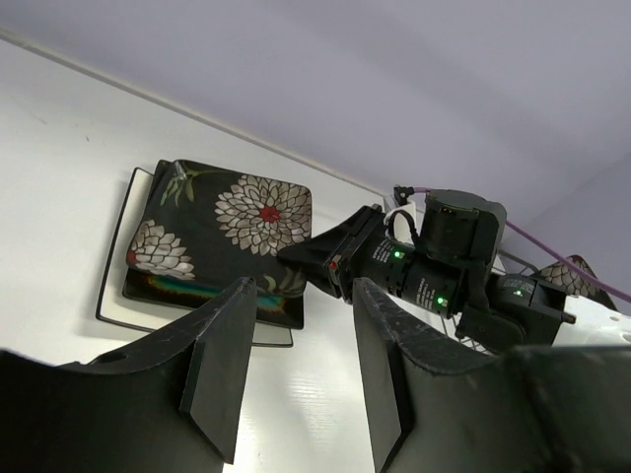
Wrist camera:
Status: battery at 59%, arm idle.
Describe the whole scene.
A black robot arm on the right holds its gripper against a dark item with pale, red-centred flowers, lying on a flat stack on a white surface. Two dark gripper fingers show in the foreground, and a plain pale wall is behind. A purple cable runs along the right side.
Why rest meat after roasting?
Resting lets the juices settle, so less runs out when the meat is cut.
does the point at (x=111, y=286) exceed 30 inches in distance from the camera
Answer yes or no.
no
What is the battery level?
The battery is at 59%.
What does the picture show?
A black robot arm is reaching across a white surface to a dark, flower-patterned item that looks like folded fabric.
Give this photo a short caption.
Robot arm gripping floral fabric
